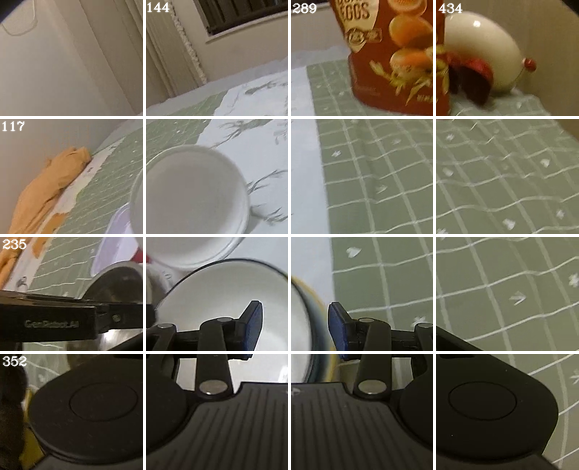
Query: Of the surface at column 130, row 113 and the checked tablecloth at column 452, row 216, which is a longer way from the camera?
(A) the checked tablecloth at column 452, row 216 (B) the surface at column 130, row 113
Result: B
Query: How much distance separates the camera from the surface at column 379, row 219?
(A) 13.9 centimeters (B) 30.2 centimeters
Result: B
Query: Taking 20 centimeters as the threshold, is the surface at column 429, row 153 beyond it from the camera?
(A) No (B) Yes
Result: B
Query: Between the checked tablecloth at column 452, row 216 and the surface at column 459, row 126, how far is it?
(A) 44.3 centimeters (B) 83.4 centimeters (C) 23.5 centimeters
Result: C
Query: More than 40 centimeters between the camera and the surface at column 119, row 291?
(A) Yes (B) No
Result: B
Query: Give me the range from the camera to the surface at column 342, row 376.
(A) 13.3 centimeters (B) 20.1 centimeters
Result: B
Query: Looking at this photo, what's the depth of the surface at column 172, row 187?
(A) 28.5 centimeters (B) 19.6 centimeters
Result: A
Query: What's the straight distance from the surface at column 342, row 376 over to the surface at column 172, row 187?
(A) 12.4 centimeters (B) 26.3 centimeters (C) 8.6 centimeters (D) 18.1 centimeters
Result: B
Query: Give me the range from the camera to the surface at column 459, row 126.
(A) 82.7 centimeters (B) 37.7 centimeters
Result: B
